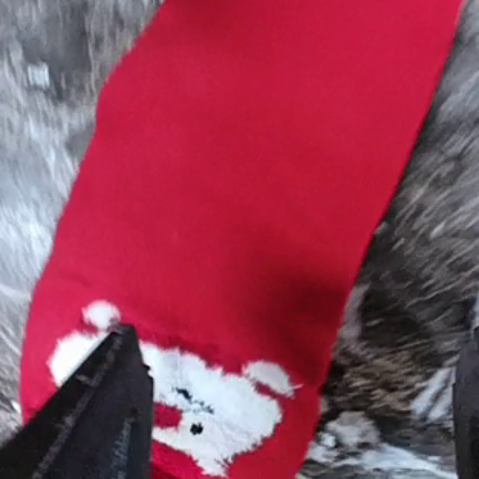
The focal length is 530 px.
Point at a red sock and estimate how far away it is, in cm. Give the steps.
Location: (262, 112)
Edges: (96, 118), (381, 219)
Span in pixels = sqrt((381 - 96)^2 + (219 - 118)^2) = 302 px
Actual span ≈ 8.2 cm
Depth = focal length * actual span / span in pixels = 530 * 8.2 / 302 = 14.4 cm
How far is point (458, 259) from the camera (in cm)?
13.5
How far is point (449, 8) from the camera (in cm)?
13.5
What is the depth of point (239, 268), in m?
0.131
